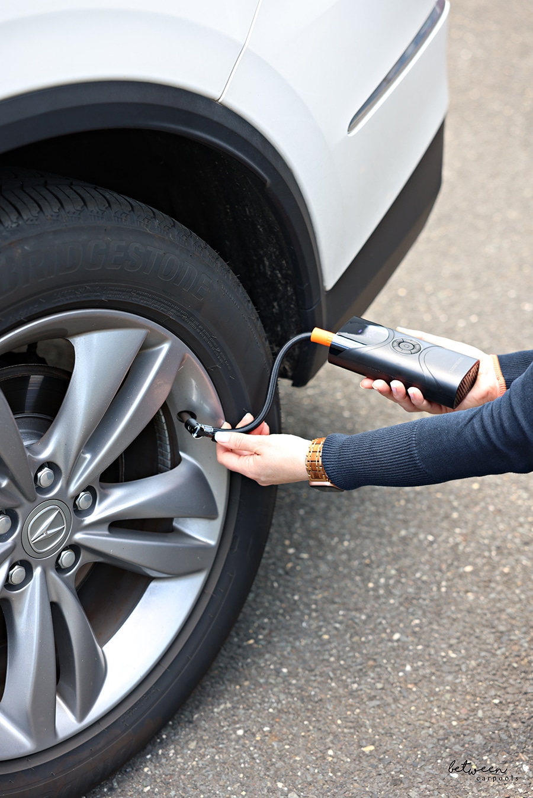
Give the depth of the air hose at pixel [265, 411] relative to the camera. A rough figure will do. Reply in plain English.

1.3 metres.

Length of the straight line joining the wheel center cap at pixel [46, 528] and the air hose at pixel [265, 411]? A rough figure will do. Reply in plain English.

Roughly 0.3 metres.

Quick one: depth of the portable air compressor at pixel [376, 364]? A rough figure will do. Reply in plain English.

Its depth is about 1.3 metres.

